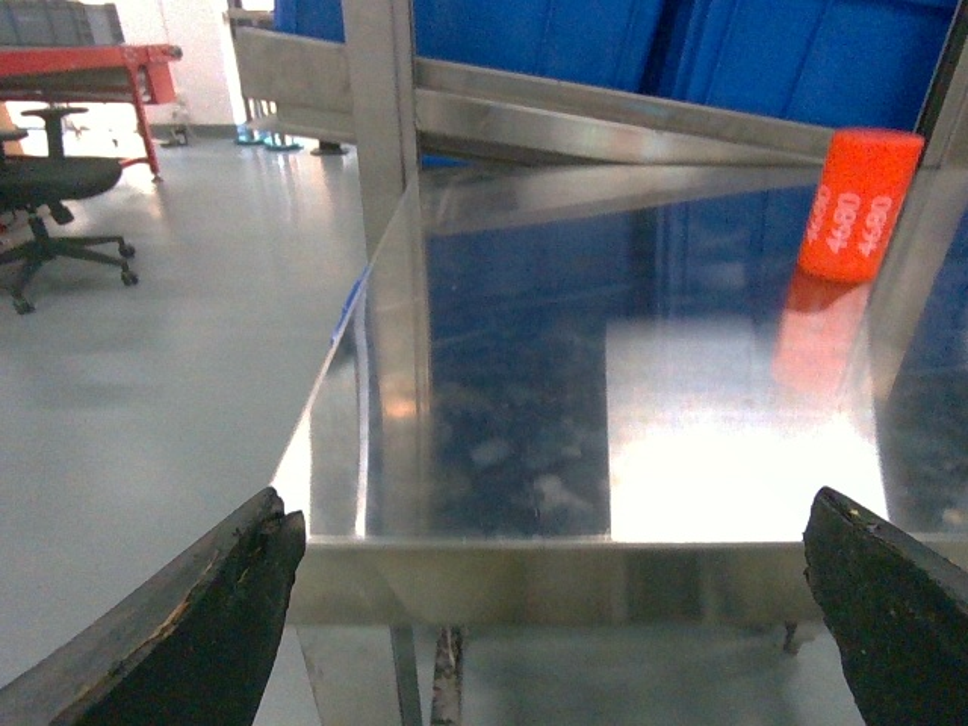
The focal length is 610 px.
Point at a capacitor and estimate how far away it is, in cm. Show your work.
Pixel: (856, 206)
Edge pixels: (818, 190), (897, 216)
Size in pixels = sqrt((897 - 818)^2 + (216 - 190)^2) = 83 px
True size ≈ 4.7 cm
Distance = focal length * true size / size in pixels = 610 * 4.7 / 83 = 34.5 cm
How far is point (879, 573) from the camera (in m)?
0.081
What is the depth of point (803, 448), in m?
0.232
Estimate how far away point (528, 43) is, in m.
0.729
